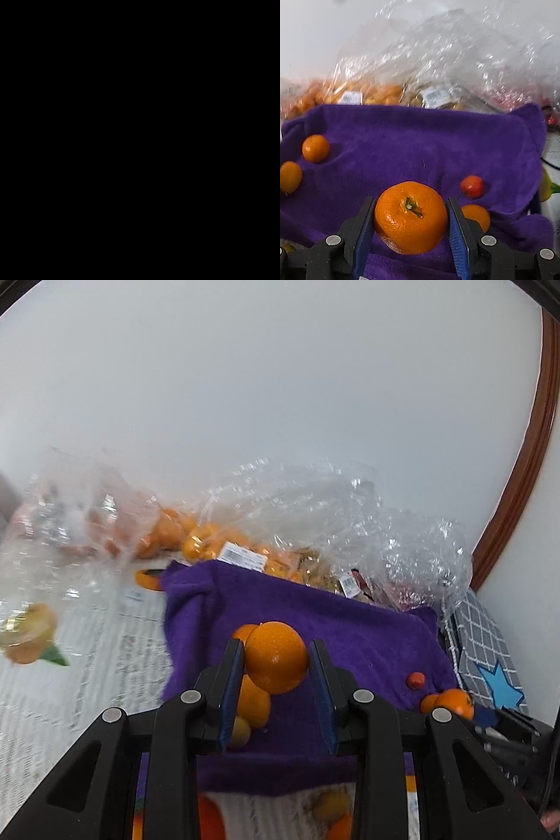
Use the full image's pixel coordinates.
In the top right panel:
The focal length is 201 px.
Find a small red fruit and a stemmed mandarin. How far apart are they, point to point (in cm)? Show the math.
Small red fruit: at (472, 185), depth ~ 18.3 cm
Stemmed mandarin: at (411, 217), depth ~ 9.5 cm
Offset in the image plane ~ 5.8 cm
Depth offset = 18.3 - 9.5 = 8.8 cm
Total distance = sqrt(offset in the image plane**2 + depth offset**2) = sqrt(5.8**2 + 8.8**2) = 10.5 cm
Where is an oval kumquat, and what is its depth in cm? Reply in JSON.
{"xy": [289, 176], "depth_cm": 21.1}
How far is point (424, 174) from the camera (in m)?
0.22
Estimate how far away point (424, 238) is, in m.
0.09
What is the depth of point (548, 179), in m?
0.20
